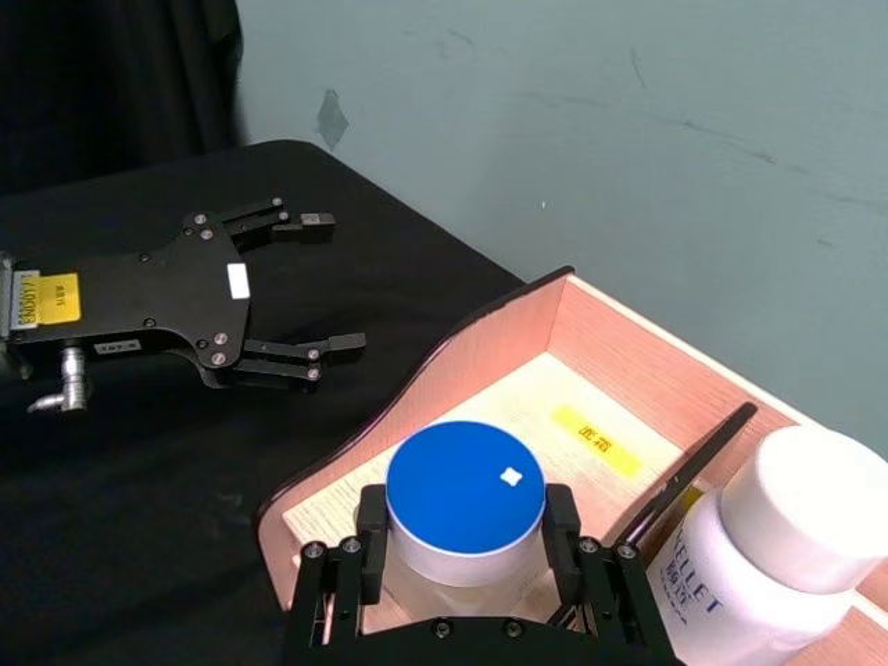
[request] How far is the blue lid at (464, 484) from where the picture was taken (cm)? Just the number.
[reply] 15.2
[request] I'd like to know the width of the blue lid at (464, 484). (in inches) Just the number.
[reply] 1.7
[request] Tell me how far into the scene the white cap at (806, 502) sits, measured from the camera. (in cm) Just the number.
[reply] 12.8
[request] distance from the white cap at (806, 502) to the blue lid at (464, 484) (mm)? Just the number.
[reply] 84
